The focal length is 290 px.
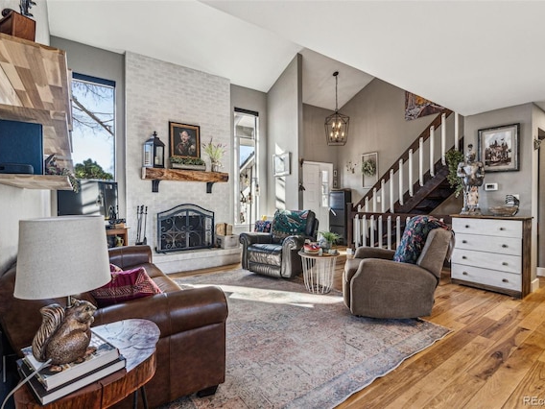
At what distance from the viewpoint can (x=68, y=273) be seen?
970 mm

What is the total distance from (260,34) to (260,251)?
12.5 feet

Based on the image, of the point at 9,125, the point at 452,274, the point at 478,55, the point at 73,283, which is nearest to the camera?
the point at 73,283

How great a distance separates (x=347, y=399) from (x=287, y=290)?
1.99m

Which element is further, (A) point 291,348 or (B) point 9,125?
(A) point 291,348

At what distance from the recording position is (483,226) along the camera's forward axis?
143 inches

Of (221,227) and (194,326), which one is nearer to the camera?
(194,326)

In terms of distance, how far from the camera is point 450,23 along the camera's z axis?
2.11 metres

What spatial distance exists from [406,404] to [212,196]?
4581mm

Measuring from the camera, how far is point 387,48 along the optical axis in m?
2.49

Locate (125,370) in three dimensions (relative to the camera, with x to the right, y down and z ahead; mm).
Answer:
(-520, 586, 1051)

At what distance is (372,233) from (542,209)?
241 centimetres

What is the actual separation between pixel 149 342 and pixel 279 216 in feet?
11.6

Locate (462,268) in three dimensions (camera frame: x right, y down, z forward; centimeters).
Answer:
(252, 85, 385)

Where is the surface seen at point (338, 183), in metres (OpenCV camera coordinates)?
(1.80, -0.56, 8.00)

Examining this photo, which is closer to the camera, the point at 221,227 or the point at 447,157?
the point at 447,157

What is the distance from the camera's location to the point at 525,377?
74.7 inches

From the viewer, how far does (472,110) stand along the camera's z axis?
3968 millimetres

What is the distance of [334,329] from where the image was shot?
260 cm

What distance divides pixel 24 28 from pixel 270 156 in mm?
5513

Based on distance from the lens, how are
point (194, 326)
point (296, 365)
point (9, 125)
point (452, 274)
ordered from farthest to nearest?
point (452, 274) > point (296, 365) > point (194, 326) > point (9, 125)

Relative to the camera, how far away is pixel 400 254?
112 inches

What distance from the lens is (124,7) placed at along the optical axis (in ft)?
13.9
